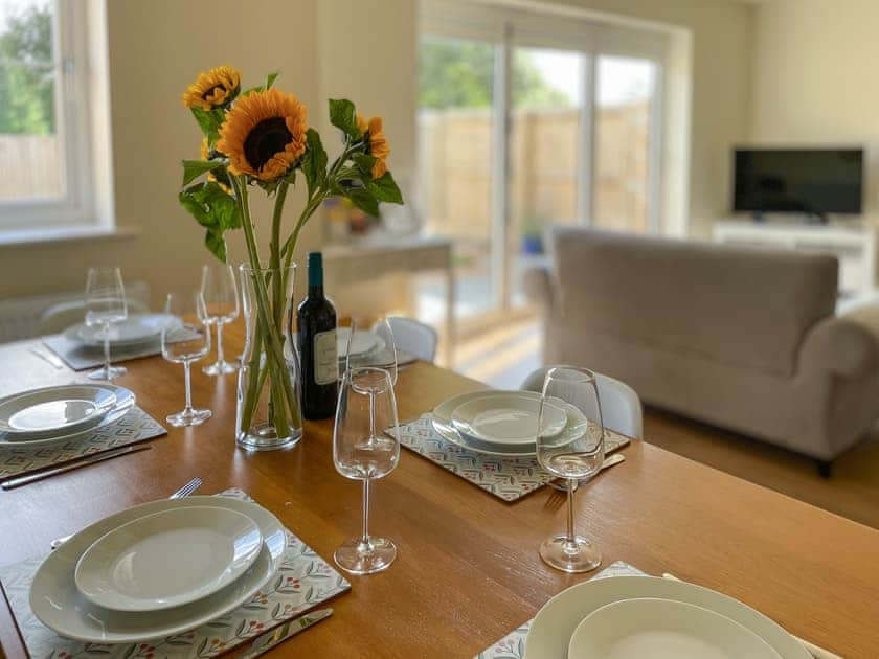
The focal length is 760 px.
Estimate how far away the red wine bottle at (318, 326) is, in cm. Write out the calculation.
Opposite edges: (314, 251), (321, 420)
Real size ≈ 30.1 cm
Size in the image = sqrt((321 - 314)^2 + (420 - 251)^2) = 169 px
Depth = focal length * real size / size in the image = 760 * 30.1 / 169 = 135.4 cm
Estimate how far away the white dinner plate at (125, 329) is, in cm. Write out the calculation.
Opposite edges: (63, 335), (174, 317)
Real size ≈ 28.1 cm
Size in the image = sqrt((174 - 63)^2 + (335 - 317)^2) = 112 px
Depth = focal length * real size / size in the image = 760 * 28.1 / 112 = 190.7 cm
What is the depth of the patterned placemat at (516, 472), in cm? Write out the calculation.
Opposite edges: (400, 423), (627, 446)
Real size ≈ 36.3 cm
Size in the image = sqrt((627 - 400)^2 + (446 - 423)^2) = 228 px
Depth = focal length * real size / size in the image = 760 * 36.3 / 228 = 121.0 cm
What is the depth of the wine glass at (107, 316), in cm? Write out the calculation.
Opposite edges: (105, 266), (105, 380)
Real size ≈ 24.3 cm
Size in the image = 380 - 266 = 114 px
Depth = focal length * real size / size in the image = 760 * 24.3 / 114 = 162.0 cm
